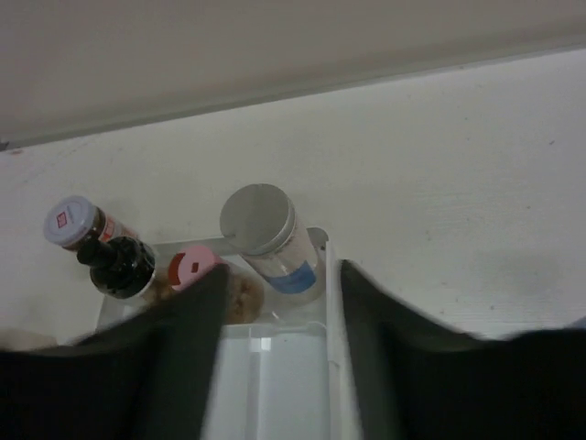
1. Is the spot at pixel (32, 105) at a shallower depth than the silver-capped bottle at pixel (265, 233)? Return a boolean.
False
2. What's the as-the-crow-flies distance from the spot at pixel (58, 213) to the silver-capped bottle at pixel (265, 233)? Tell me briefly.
It's about 30.0 cm.
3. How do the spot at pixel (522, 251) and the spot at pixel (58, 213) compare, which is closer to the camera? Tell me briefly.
Looks like the spot at pixel (522, 251).
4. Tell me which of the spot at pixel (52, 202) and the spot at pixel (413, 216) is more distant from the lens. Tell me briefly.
It would be the spot at pixel (52, 202).
